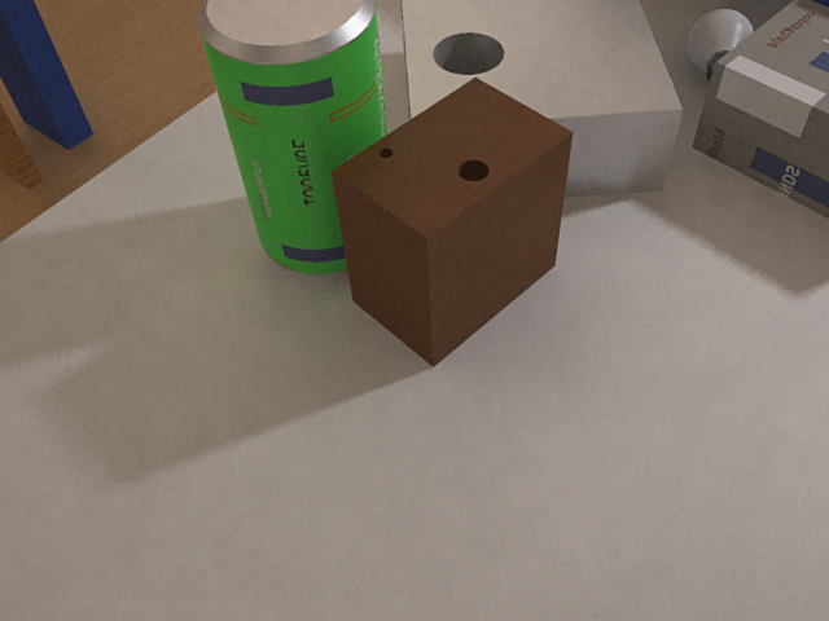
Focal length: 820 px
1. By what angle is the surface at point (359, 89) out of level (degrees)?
90°
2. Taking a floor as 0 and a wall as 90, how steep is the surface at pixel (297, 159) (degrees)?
90°
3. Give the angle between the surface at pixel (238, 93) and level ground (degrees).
90°
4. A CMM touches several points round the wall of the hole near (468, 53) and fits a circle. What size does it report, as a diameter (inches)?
1.4 inches
